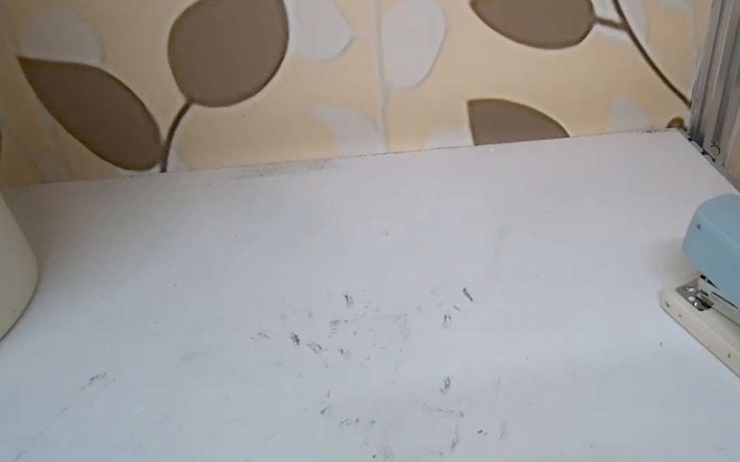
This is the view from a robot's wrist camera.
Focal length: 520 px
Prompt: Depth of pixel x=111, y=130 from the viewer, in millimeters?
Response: 517 mm

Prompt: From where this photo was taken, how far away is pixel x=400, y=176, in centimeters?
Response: 45.9 cm

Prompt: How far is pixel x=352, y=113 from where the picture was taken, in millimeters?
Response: 496 mm

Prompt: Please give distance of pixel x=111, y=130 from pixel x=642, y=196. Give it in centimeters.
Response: 43.4 cm

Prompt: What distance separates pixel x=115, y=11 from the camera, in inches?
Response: 18.8 in

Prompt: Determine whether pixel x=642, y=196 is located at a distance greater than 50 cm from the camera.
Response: no

